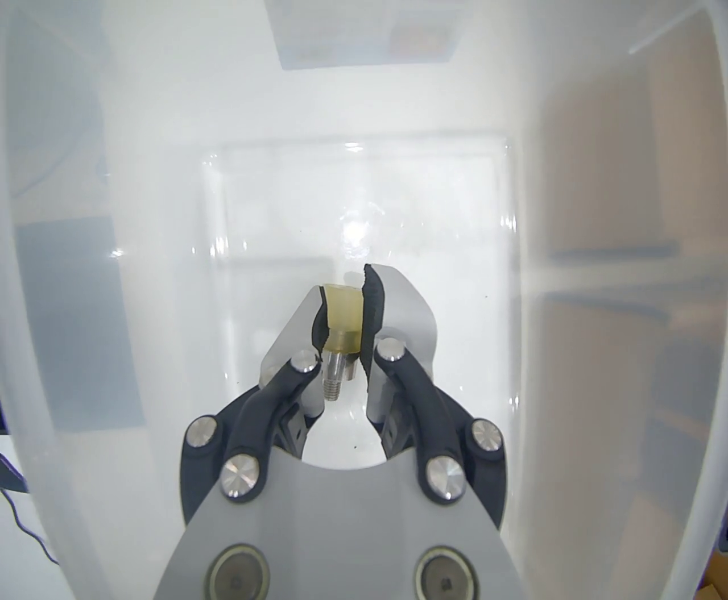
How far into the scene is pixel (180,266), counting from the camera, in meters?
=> 0.146 m or so.
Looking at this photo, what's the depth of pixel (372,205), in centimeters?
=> Somewhere near 14.9 cm.
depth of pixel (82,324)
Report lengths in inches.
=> It's 5.8 in away.
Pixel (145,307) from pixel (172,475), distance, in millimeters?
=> The distance is about 104 mm.
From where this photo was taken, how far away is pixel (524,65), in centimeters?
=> It's about 14.6 cm away.
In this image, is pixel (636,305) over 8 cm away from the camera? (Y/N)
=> Y
